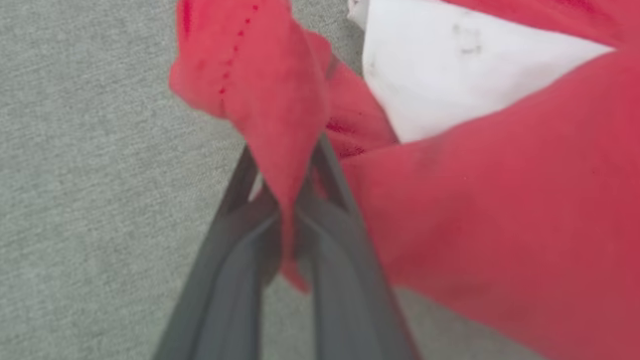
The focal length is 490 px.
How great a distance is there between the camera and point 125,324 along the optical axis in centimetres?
16.2

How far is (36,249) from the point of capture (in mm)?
165

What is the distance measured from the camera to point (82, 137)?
0.571 ft

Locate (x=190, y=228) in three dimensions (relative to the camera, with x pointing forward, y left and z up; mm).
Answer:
(168, 44, -16)

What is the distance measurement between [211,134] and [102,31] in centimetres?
6.4

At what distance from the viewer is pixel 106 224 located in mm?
168

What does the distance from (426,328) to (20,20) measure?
194mm

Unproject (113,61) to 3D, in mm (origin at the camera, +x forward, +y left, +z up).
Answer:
(181, 80, 46)

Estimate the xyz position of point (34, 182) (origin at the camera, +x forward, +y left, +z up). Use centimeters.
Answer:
(17.0, 10.1, -0.1)

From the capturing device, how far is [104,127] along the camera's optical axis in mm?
175

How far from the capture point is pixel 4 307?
0.530 feet

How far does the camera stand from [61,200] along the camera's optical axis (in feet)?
0.55

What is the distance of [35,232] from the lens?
0.17m

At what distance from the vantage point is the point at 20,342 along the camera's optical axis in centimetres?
16.0
